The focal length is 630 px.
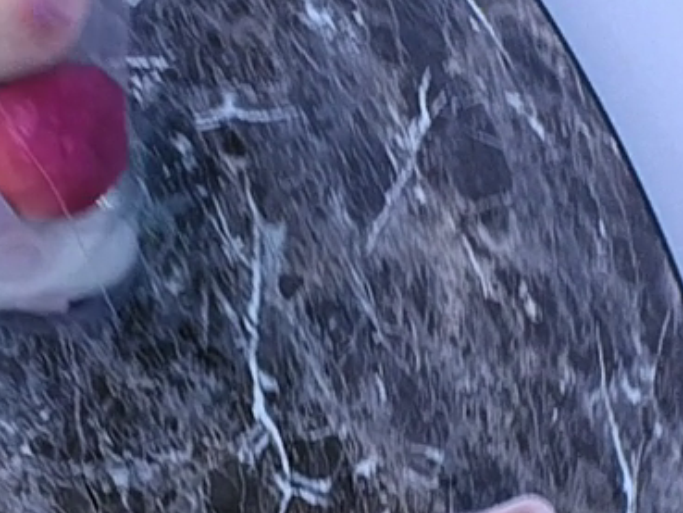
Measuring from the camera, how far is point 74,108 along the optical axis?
0.227 metres

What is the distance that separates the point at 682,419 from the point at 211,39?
0.454 metres

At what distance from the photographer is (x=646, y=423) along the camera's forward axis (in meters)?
0.432

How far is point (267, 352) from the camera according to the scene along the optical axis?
352 millimetres

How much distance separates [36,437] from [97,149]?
159 mm

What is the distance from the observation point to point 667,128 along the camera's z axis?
51.3 cm

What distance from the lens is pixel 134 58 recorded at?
1.298 feet

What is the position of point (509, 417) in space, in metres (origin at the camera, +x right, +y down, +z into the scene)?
(0.111, 0.101, 0.392)

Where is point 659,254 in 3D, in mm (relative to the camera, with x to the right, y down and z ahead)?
(272, -7, 498)

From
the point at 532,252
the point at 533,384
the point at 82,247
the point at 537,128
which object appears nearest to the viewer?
the point at 82,247

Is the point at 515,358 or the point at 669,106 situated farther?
the point at 669,106

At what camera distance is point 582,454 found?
401 millimetres

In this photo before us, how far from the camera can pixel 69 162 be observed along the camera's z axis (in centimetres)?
22.9

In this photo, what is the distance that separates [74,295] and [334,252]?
16.3 centimetres

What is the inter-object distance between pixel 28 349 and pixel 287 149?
204 millimetres

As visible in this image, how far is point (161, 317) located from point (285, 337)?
0.072m

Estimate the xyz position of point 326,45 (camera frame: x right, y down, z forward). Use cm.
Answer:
(-0.8, -15.6, 45.4)

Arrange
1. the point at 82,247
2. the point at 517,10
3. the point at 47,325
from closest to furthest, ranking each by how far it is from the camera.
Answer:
the point at 82,247
the point at 47,325
the point at 517,10

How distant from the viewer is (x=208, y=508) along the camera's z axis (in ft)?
1.015

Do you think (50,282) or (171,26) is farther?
(171,26)

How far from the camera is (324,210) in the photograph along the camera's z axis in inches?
15.73

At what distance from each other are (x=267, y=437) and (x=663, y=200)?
0.418m
